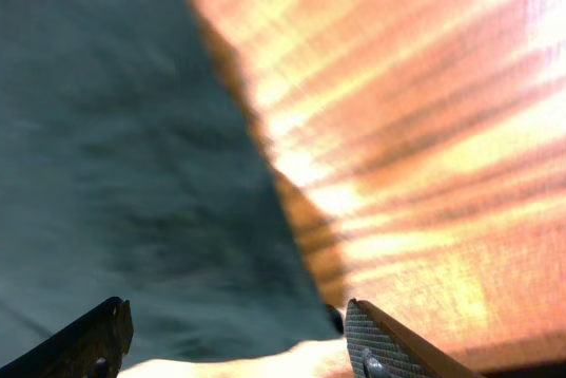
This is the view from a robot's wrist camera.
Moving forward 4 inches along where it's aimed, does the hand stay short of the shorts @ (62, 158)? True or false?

false

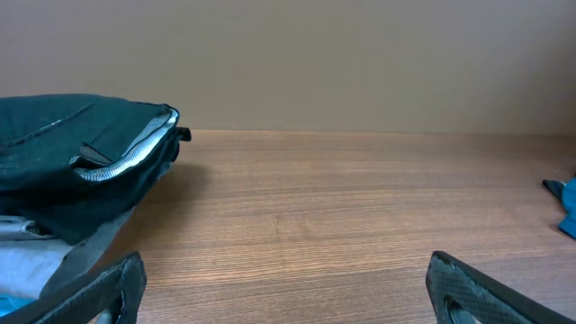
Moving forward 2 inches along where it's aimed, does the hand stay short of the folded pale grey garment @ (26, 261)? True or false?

true

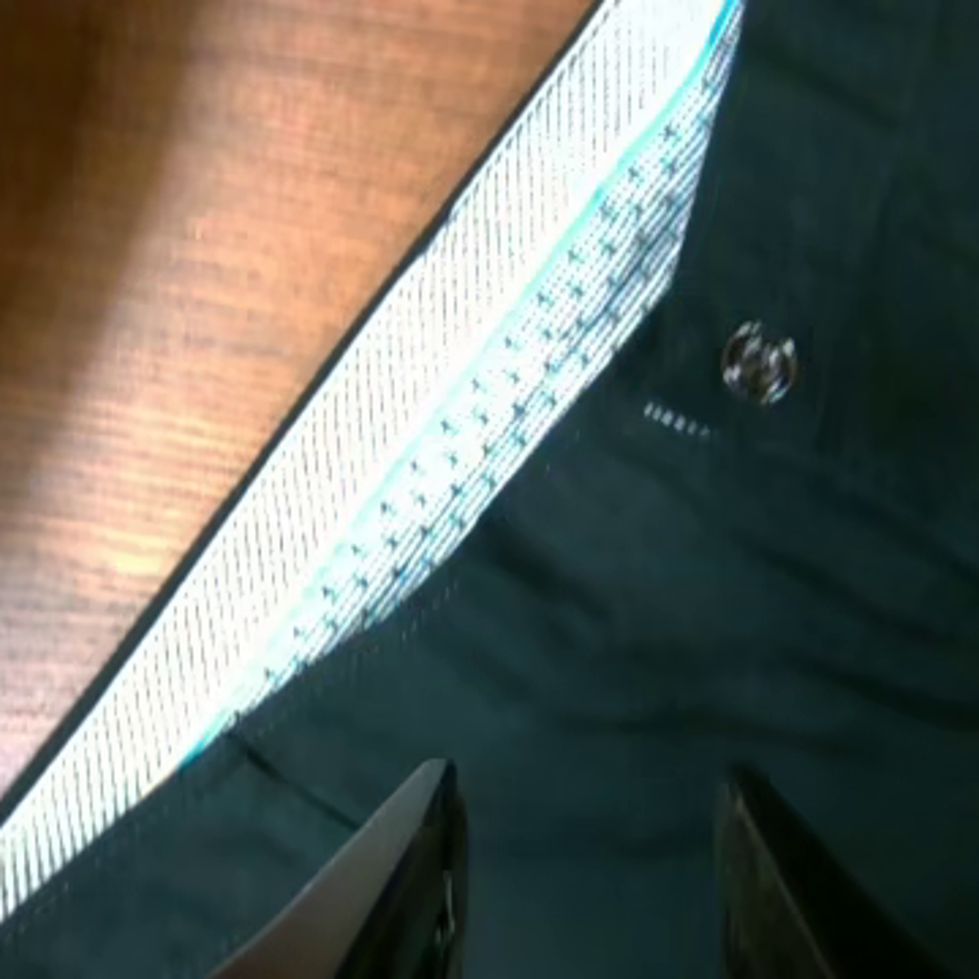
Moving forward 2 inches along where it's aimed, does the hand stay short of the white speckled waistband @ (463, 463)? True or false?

true

